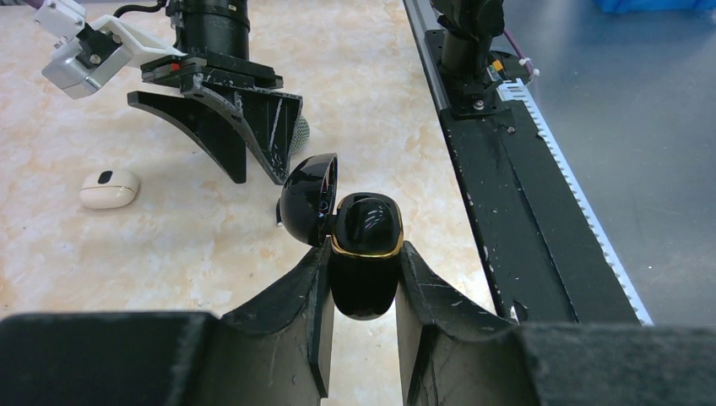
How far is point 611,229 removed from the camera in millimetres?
372

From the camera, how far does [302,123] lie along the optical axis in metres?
0.41

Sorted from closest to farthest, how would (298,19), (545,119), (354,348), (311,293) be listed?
(311,293) → (354,348) → (545,119) → (298,19)

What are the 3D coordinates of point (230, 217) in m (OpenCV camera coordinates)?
(-0.139, 0.015, 0.381)

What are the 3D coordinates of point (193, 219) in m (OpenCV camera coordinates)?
(-0.178, 0.017, 0.380)

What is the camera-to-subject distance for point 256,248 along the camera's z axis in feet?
1.19

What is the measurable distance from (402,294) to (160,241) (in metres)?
0.34

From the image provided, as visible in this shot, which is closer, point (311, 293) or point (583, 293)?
point (311, 293)

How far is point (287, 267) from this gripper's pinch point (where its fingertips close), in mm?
218

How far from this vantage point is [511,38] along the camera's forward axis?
1.870 ft

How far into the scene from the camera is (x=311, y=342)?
81 mm

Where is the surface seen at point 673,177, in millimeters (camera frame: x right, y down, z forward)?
(354, -29, 413)

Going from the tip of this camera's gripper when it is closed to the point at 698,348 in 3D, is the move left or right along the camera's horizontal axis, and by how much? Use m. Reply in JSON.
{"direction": "right", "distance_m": 0.029}

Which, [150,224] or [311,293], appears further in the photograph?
[150,224]

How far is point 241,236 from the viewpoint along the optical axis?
0.37 meters

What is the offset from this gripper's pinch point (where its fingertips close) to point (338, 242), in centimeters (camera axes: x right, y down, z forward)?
(-0.8, -0.8, -4.0)

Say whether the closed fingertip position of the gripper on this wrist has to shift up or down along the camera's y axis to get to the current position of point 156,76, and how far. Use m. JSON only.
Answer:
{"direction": "up", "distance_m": 0.113}

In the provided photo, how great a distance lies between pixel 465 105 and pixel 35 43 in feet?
2.17

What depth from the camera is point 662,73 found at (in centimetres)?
52.5

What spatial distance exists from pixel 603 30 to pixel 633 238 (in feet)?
1.33

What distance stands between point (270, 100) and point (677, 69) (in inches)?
23.42

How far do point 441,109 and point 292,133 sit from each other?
238mm

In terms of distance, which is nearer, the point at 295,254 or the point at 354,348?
the point at 354,348

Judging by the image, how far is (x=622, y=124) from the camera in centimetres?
46.4

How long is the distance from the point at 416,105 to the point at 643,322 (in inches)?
13.36

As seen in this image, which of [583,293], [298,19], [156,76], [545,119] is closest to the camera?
[156,76]

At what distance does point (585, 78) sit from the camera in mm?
518
